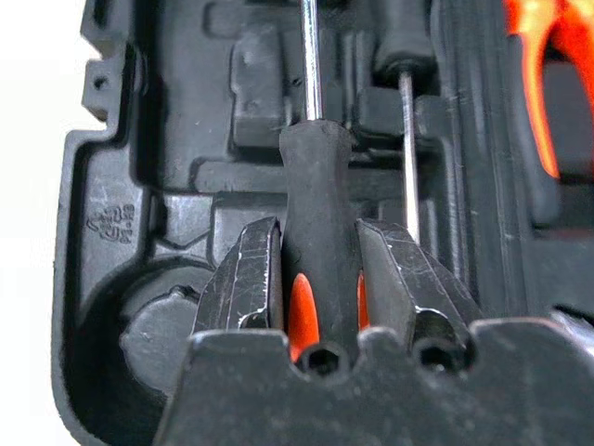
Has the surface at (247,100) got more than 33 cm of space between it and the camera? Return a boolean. false
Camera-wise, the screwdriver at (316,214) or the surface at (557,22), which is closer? the screwdriver at (316,214)
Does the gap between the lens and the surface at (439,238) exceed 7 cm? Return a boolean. true
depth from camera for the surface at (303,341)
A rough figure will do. 8 cm
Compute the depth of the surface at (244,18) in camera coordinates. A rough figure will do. 16 cm
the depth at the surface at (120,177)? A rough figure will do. 13 cm
